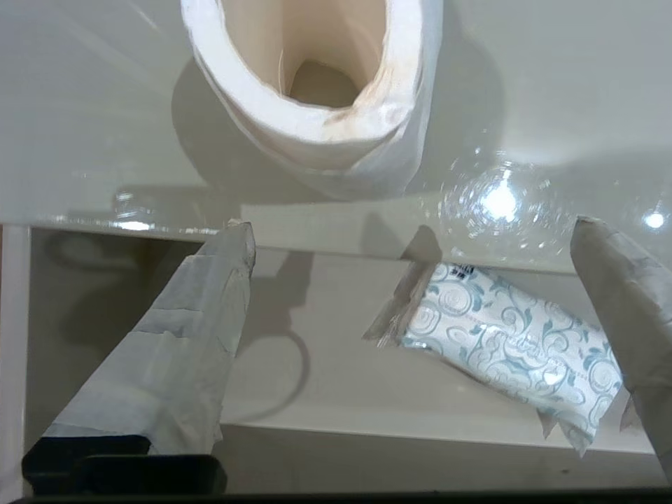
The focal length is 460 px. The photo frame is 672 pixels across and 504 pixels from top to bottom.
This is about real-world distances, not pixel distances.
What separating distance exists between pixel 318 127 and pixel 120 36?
0.148 metres

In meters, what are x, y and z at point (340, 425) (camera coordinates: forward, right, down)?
(0.438, 0.005, 0.167)

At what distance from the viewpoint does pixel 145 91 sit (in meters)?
0.214

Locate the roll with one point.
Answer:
(316,106)

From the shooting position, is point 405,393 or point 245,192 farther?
point 405,393

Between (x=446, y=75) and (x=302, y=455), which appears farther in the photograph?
(x=302, y=455)

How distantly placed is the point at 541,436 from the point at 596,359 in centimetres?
11.4

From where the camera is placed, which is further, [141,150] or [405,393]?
[405,393]

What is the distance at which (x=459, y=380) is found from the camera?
0.430 metres

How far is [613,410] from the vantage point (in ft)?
1.383

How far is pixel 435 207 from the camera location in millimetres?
213

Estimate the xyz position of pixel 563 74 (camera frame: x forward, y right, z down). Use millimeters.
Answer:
(205, 106, -83)

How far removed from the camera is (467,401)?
1.412 feet

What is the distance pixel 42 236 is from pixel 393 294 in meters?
0.277

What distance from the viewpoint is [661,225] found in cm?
20.8

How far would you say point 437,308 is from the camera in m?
0.377

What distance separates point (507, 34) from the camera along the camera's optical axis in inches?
8.07

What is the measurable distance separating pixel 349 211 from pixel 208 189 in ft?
0.216
